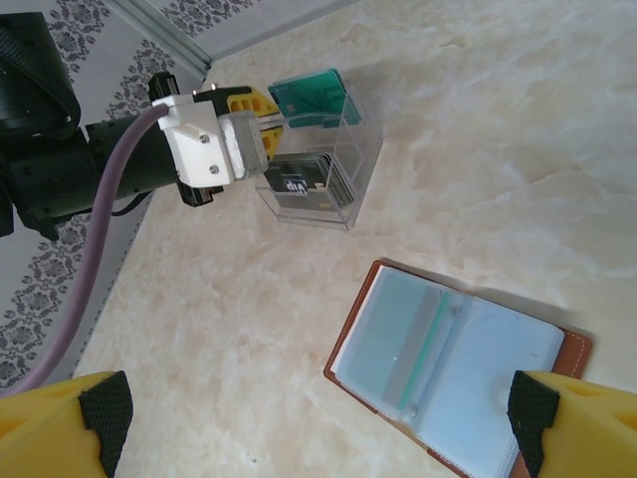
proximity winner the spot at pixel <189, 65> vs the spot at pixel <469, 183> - The spot at pixel <469, 183>.
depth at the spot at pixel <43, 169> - 0.238 m.
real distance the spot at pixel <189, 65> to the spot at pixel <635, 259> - 0.815 m.
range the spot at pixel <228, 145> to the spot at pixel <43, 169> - 0.114 m.
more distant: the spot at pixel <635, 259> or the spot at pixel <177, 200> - The spot at pixel <177, 200>.
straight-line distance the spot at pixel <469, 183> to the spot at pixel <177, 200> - 0.461 m.
